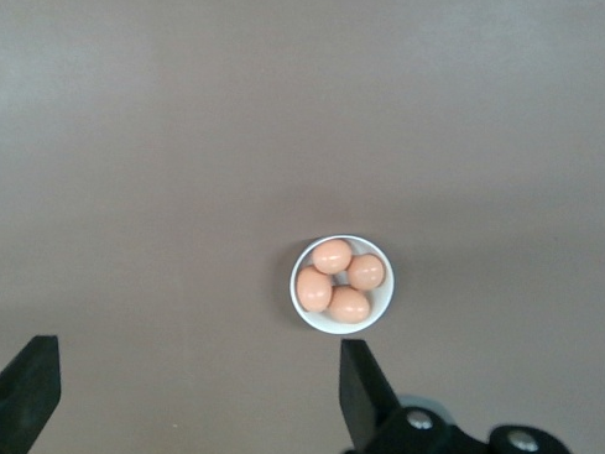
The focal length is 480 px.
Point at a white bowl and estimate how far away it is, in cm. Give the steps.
Position in the image: (379, 297)
Edge pixels: (290, 285), (394, 285)
Size in the image = 394 - 290 = 104 px
Actual size ≈ 12.1 cm
Distance = focal length · actual size / size in the image = 480 · 12.1 / 104 = 55.8 cm
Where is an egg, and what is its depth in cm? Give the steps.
Position in the image: (313, 285)
Edge pixels: (314, 267), (314, 311)
Size in the image = 311 - 267 = 44 px
Actual size ≈ 4.9 cm
Distance = focal length · actual size / size in the image = 480 · 4.9 / 44 = 53.5 cm
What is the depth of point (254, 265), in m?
0.59
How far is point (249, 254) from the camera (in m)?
0.59
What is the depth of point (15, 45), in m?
0.56
